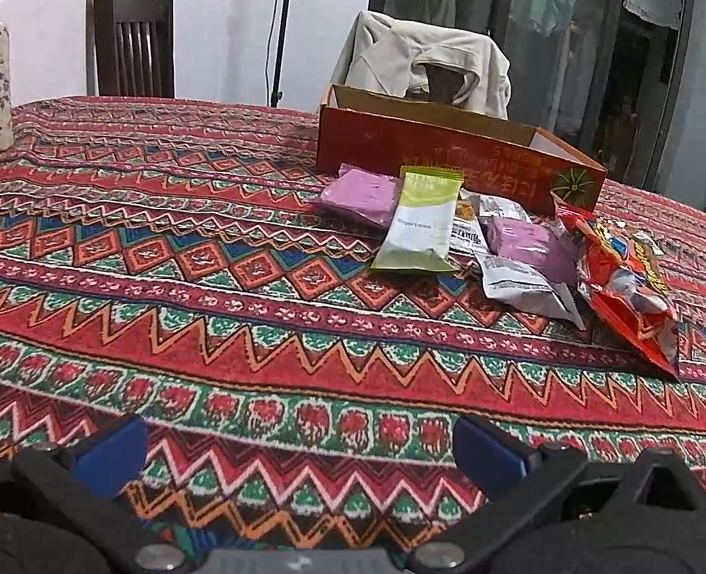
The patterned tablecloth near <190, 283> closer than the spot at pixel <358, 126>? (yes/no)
Yes.

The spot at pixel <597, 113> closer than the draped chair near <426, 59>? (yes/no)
No.

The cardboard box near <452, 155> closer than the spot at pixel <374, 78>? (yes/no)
Yes.

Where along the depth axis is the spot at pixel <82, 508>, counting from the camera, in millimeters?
Maybe 62 millimeters.

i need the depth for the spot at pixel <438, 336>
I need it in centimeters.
26.0 centimeters, roughly.

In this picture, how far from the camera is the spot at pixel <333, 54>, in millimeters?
The spot at pixel <333, 54> sits about 1847 millimeters away.

